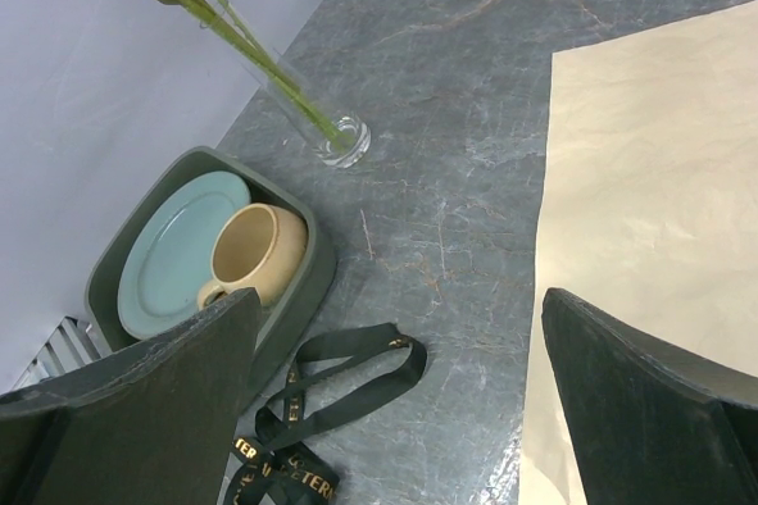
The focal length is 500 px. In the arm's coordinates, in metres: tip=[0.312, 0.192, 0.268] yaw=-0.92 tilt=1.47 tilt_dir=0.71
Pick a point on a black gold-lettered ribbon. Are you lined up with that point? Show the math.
Black gold-lettered ribbon: pixel (282, 469)
Going straight down, the gripper lands at: (585, 443)
Gap right in the picture: about -0.261 m
Gap up in the picture: about 0.003 m
Picture right, in the arm's axes = (cos(yaw), sin(yaw)) = (cos(-0.92), sin(-0.92)) = (0.606, -0.796)
Picture up, in the arm's axes = (-sin(yaw), cos(yaw)) = (0.796, 0.606)
Move = gap right * picture right + gap up * picture up = -0.261 * (0.606, -0.796) + 0.003 * (0.796, 0.606) = (-0.156, 0.210) m
New position = tip + move = (0.312, 0.192) + (-0.156, 0.210) = (0.156, 0.402) m
Length of the move = sqrt((-0.156)^2 + 0.210^2) = 0.262 m
Lined up (within 0.02 m)? 0.262 >= 0.02, so no
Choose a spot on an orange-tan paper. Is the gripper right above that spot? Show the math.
Orange-tan paper: pixel (681, 209)
Going straight down, the gripper lands at: (585, 443)
Gap right in the picture: about 0.103 m
Gap up in the picture: about 0.153 m
Picture right, in the arm's axes = (cos(yaw), sin(yaw)) = (cos(-0.92), sin(-0.92)) = (0.606, -0.796)
Picture up, in the arm's axes = (-sin(yaw), cos(yaw)) = (0.796, 0.606)
Move = gap right * picture right + gap up * picture up = 0.103 * (0.606, -0.796) + 0.153 * (0.796, 0.606) = (0.184, 0.011) m
New position = tip + move = (0.312, 0.192) + (0.184, 0.011) = (0.496, 0.203) m
Length of the move = sqrt(0.184^2 + 0.011^2) = 0.184 m
Lined up (within 0.02 m)? 0.184 >= 0.02, so no
